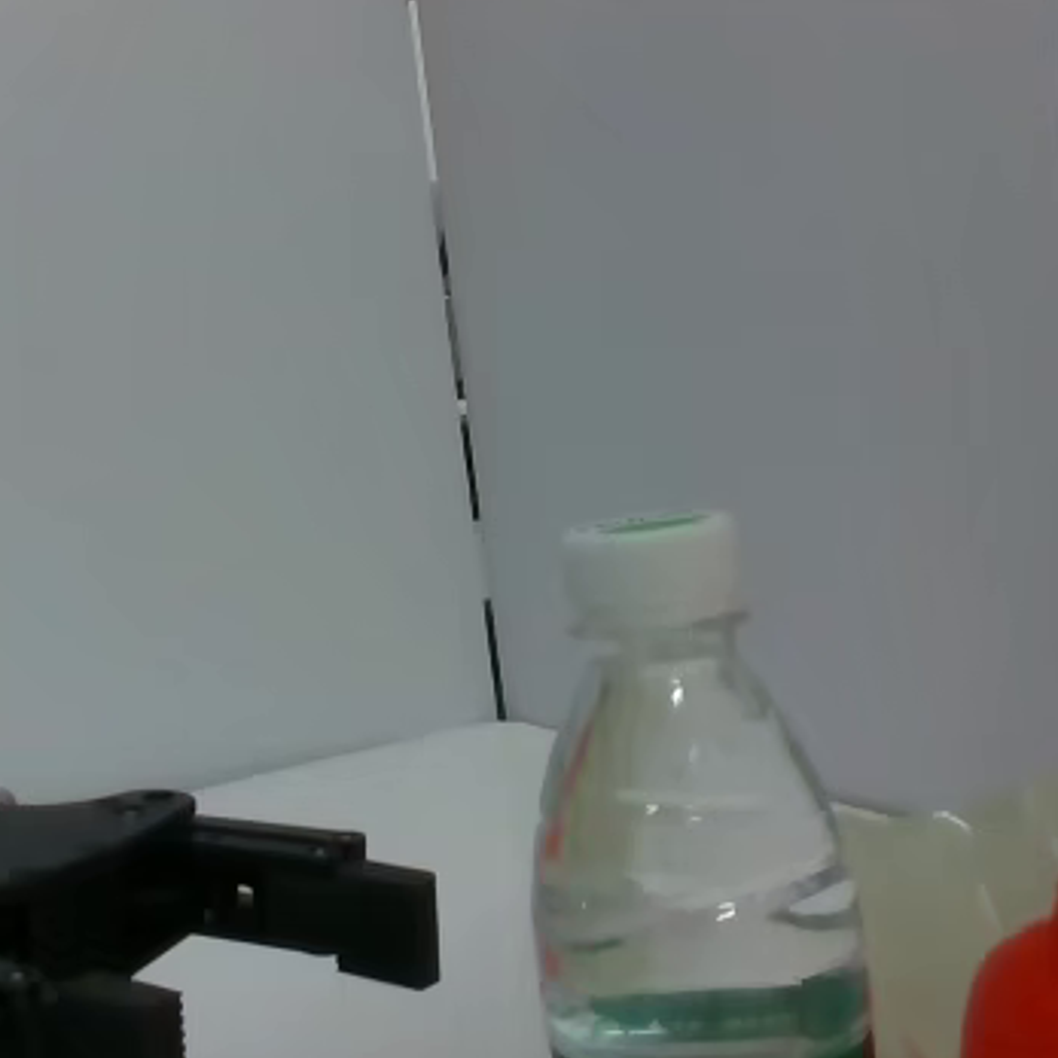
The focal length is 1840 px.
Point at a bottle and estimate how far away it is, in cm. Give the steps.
Pixel: (702, 974)
Endpoints: (535, 894), (841, 862)
Apparent size = √((841 - 535)² + (894 - 862)²) = 308 px
Real size ≈ 5.7 cm
Distance from the camera = focal length × real size / apparent size = 1840 × 5.7 / 308 = 34.1 cm
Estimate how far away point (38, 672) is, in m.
0.905
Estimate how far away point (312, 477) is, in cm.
95.6
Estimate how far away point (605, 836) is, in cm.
34.4
